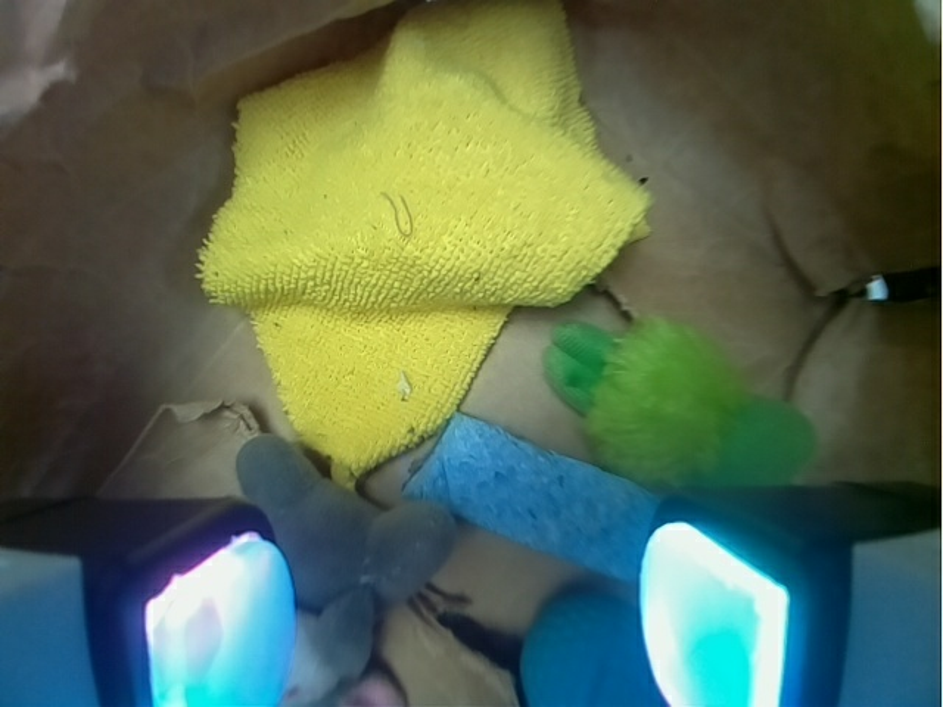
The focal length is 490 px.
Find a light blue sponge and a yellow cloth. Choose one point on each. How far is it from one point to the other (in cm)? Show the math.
Light blue sponge: pixel (528, 494), depth ≈ 12.9 cm
Yellow cloth: pixel (428, 187), depth ≈ 12.1 cm
Offset across the image ≈ 8.3 cm
Depth offset = 12.9 - 12.1 = 0.8 cm
Total distance = √(offset across the image² + depth offset²) = √(8.3² + 0.8²) = 8.3 cm
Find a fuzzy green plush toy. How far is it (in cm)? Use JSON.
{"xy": [669, 408], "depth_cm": 12.0}
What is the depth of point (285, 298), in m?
0.14
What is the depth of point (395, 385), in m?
0.15
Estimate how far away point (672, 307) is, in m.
0.16
